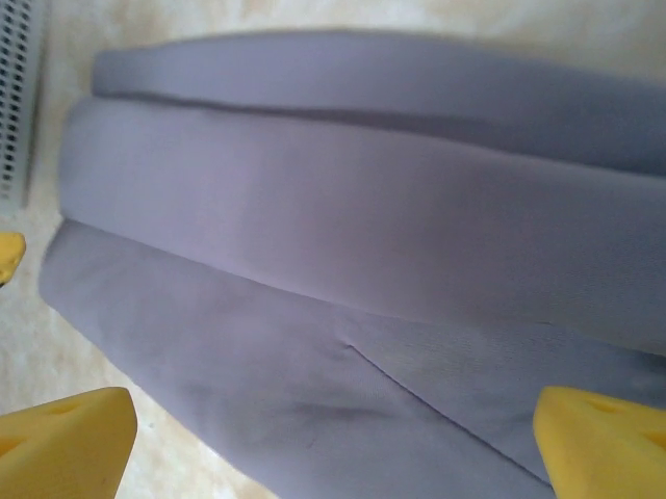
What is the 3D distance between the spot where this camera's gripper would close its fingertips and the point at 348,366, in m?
0.089

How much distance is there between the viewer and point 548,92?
0.138m

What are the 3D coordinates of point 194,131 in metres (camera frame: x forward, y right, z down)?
(0.238, -0.081, -0.072)

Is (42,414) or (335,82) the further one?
(335,82)

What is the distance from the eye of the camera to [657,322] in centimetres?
11.2

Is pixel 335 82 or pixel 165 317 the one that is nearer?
pixel 335 82

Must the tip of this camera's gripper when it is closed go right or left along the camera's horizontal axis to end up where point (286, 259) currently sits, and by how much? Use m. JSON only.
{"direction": "left", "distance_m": 0.022}

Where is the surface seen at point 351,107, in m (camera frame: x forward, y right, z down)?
(0.188, 0.008, -0.067)

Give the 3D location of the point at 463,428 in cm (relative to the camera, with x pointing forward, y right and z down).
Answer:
(15.0, 4.8, 6.4)

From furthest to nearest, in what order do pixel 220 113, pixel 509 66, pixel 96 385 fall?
pixel 96 385, pixel 220 113, pixel 509 66

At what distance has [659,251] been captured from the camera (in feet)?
0.366

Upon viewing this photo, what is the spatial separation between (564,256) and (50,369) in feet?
1.452

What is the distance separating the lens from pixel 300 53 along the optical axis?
0.210 meters

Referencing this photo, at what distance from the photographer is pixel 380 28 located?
181 millimetres

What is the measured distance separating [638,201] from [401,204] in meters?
0.074

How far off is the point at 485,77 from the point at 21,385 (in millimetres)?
523

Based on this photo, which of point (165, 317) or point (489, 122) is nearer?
point (489, 122)

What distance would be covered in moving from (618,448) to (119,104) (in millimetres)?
344

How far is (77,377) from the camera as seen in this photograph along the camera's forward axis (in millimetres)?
350

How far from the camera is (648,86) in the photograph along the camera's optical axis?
0.122 metres

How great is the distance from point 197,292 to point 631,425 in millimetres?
226

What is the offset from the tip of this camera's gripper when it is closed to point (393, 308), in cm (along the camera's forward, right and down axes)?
(6.6, 2.3, -1.4)

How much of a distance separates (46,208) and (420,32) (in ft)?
1.366

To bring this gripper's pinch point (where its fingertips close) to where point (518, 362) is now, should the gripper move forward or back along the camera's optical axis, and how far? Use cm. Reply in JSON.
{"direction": "forward", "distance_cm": 4.6}

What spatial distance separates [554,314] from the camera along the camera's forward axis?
0.423ft

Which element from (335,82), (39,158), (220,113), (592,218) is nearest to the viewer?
(592,218)

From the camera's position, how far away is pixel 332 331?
0.187 m
